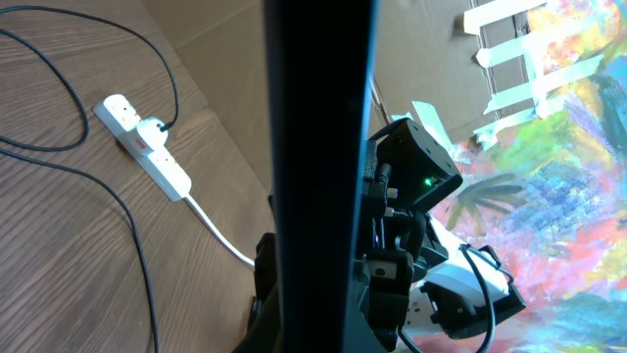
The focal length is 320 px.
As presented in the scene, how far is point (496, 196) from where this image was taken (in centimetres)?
108.7

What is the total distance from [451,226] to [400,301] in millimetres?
1039

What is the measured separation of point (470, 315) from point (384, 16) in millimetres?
703

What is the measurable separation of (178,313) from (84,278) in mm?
160

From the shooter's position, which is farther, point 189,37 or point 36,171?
point 189,37

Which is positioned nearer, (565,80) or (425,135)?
(425,135)

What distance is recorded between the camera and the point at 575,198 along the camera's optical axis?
107.6 centimetres

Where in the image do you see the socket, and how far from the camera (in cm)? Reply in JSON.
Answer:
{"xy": [161, 156], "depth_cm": 56.7}

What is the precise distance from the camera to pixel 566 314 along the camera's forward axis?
1352 millimetres

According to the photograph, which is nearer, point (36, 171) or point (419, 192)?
point (419, 192)

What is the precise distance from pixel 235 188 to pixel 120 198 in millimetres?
377

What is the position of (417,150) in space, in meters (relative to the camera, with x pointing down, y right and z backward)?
(-0.019, 0.073, -0.225)

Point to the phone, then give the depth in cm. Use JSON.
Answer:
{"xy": [318, 147], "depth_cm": 4.6}

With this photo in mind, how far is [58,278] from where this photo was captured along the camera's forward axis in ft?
1.16

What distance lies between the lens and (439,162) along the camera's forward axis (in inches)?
9.21

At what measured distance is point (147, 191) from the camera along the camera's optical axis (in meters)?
0.54

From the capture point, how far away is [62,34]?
1.633 ft

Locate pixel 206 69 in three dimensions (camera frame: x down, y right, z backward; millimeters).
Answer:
(-298, -298, -876)

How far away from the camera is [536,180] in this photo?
105.2cm

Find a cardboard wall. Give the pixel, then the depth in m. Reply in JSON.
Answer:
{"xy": [235, 59], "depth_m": 0.868}
